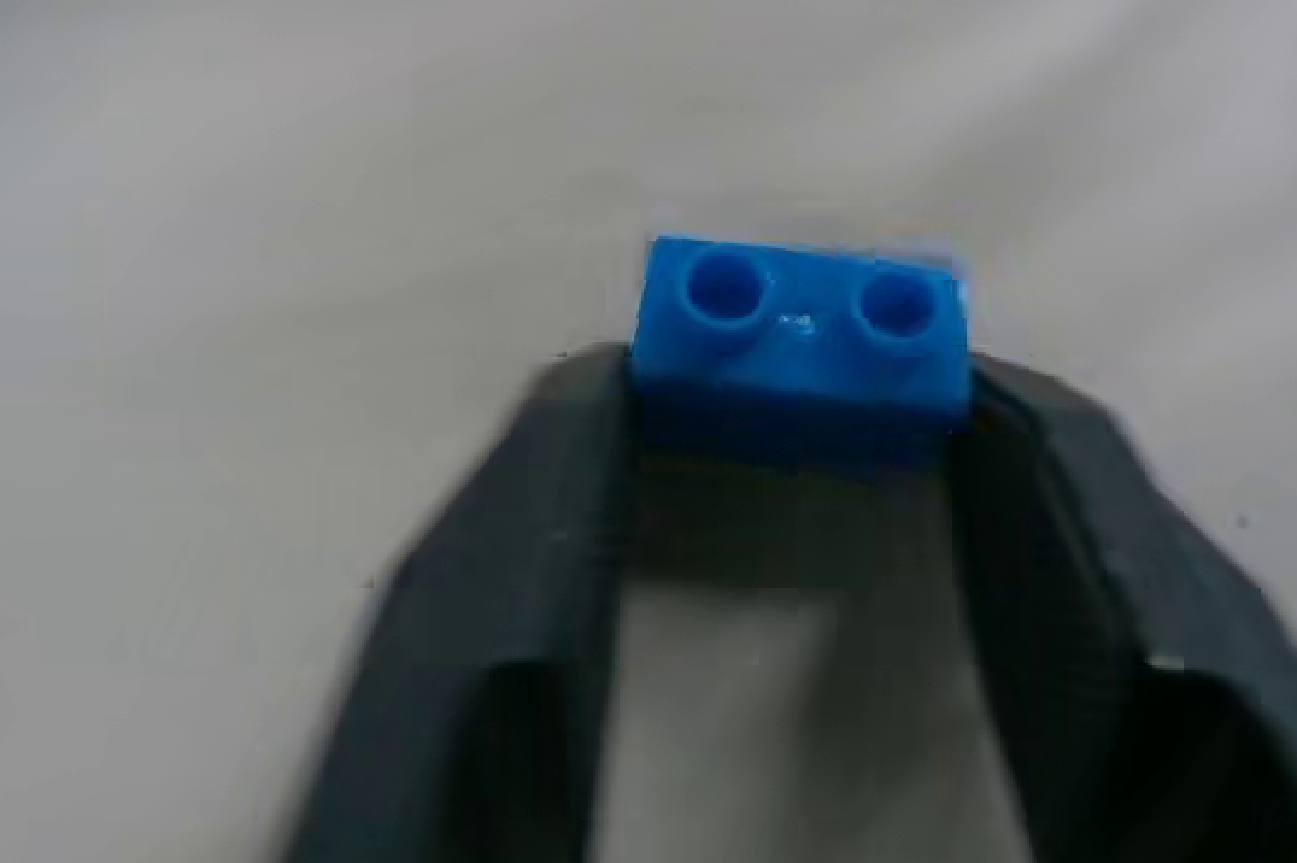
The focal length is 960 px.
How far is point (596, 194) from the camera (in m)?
0.11
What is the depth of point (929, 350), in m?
0.09
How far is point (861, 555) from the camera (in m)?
0.10
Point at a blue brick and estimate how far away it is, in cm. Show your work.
Location: (777, 355)
Edges: (635, 341), (971, 376)
Span in the image = √((971 - 635)² + (376 - 341)²) = 338 px
Physical span ≈ 3.2 cm
Distance = focal length × physical span / span in the image = 960 × 3.2 / 338 = 9.1 cm
